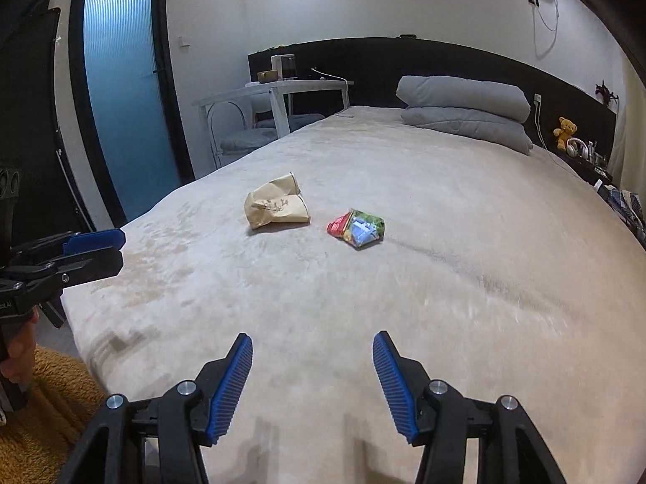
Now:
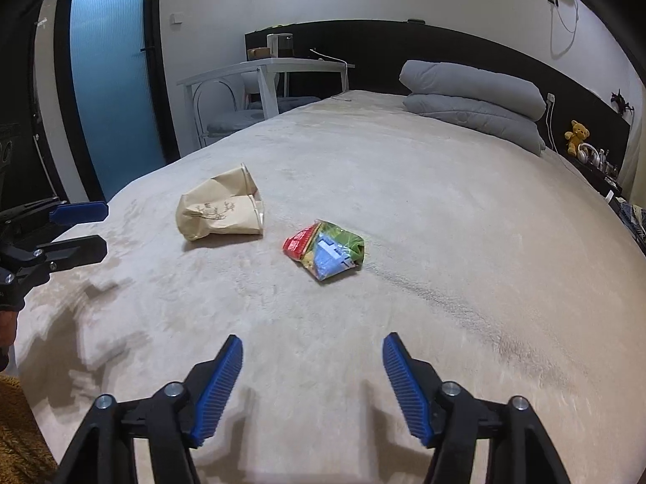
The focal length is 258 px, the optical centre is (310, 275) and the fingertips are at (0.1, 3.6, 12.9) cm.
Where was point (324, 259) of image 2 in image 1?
[359, 232]
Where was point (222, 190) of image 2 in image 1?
[278, 190]
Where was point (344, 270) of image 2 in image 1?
[373, 240]
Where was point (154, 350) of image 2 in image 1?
[238, 300]
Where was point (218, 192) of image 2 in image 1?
[275, 191]
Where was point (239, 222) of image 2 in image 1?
[293, 212]
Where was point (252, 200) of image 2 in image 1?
[300, 197]
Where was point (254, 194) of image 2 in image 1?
[299, 194]
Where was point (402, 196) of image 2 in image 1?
[406, 194]
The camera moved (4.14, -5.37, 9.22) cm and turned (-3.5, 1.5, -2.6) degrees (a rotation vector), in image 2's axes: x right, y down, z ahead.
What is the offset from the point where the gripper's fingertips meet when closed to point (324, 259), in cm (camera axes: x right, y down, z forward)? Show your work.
In image 1: (359, 232)
Lens distortion: small
Without the rotation = (359, 232) rotated by (3.5, -1.5, 2.6) degrees = (355, 218)
Parallax in y = 218 − 259 = -41 px
Pixels from centre = 218 − 275 = -57 px
Depth = (focal length × move down − pixels from centre × move ahead) / parallax = (258 × (-5.37) − (-57) × 9.22) / (-41) = (-1385.46 − (-525.54)) / (-41) = -859.92 / (-41) = 21.0 cm
Right of the camera = (x − centre x) × depth / focal length = (324 − 310) × 21.0 / 258 = 1.1 cm
Down from the camera = (y − centre y) × depth / focal length = (259 − 275) × 21.0 / 258 = -1.3 cm
Offset = (right, down, depth) − fingertips = (1.1, -1.3, 21.0) − (0.1, 3.6, 12.9) = (1.0, -4.9, 8.1) cm
Between the fingers? no
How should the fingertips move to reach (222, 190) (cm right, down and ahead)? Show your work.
In image 1: (278, 190)
Lens distortion: too large to triangulate
Depth by eye ≈ 24.3 cm
Right of the camera ≈ -9.1 cm
Down from the camera ≈ -8.7 cm
Offset = (right, down, depth) − fingertips = (-9.1, -8.7, 24.3) − (0.1, 3.6, 12.9) = (-9.2, -12.3, 11.4) cm
Between the fingers? no
